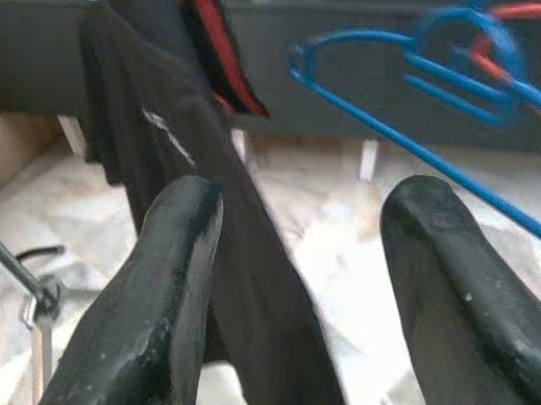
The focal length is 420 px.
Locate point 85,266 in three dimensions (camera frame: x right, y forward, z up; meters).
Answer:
(-0.465, 1.053, -0.161)

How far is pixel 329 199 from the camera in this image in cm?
121.0

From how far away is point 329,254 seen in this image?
3.485 feet

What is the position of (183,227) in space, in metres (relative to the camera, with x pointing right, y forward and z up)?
(-0.016, 0.079, -0.005)

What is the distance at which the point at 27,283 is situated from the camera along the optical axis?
629mm

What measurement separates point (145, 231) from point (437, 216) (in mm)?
57

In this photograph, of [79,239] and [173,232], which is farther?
[79,239]

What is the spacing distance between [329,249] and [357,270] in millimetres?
88

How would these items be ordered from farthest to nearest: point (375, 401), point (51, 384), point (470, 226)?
point (375, 401) > point (470, 226) > point (51, 384)

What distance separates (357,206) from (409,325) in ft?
3.68

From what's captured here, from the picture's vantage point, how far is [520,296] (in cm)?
6.5

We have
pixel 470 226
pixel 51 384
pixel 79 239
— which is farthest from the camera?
pixel 79 239

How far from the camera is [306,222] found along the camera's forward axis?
114.5 centimetres

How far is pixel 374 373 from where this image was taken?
33.57 inches

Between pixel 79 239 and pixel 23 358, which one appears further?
pixel 79 239

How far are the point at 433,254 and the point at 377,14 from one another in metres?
0.90

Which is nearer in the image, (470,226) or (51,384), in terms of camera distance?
(51,384)

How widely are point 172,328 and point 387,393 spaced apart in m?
0.88

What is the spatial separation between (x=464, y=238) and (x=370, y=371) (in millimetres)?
867

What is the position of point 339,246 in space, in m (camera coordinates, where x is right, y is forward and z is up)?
(0.177, 1.083, -0.113)

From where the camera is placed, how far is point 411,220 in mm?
87

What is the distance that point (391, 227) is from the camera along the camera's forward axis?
0.10m

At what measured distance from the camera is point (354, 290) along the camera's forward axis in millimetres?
988
